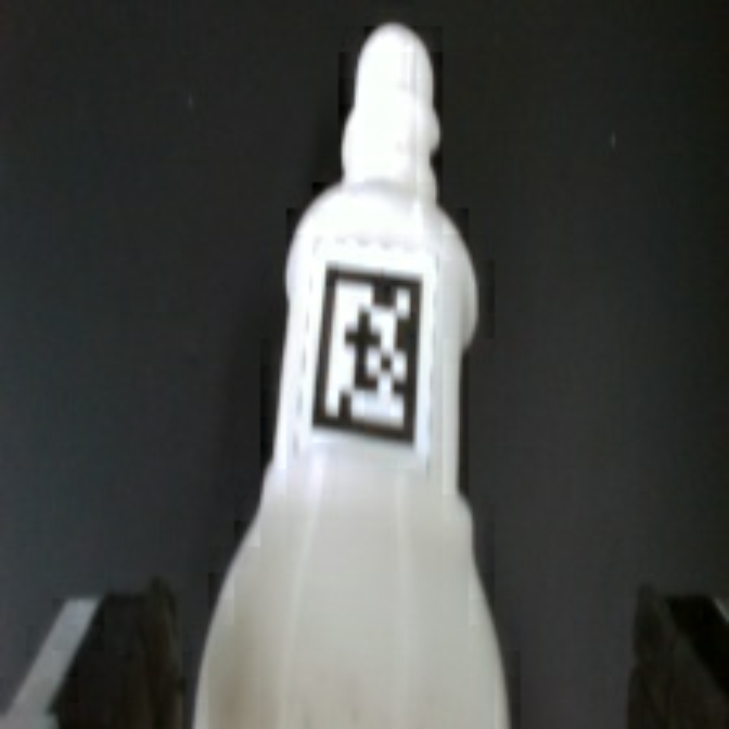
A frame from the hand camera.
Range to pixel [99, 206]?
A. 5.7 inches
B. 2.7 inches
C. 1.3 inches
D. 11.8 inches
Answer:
A. 5.7 inches
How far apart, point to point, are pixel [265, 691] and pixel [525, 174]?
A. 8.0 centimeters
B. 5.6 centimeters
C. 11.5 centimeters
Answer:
C. 11.5 centimeters
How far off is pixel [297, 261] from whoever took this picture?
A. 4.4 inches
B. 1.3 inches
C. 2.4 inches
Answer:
A. 4.4 inches
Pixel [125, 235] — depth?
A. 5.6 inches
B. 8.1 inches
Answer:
A. 5.6 inches
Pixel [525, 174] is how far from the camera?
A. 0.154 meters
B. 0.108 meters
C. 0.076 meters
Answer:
A. 0.154 meters
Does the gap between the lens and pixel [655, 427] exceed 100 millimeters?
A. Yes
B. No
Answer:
A. Yes
